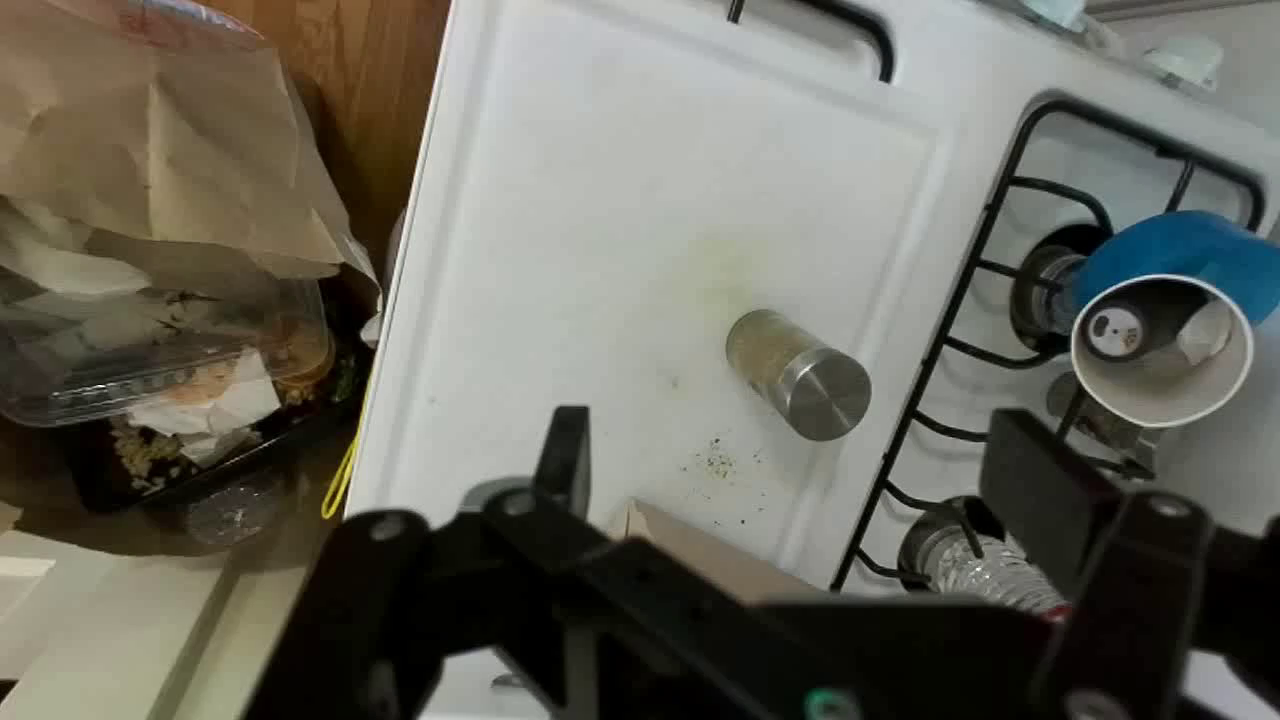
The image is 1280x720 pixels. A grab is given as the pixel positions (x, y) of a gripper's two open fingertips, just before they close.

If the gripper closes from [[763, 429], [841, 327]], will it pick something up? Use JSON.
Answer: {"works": true}

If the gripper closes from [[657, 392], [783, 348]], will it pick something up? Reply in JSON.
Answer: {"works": false, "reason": "finger_hits_object"}

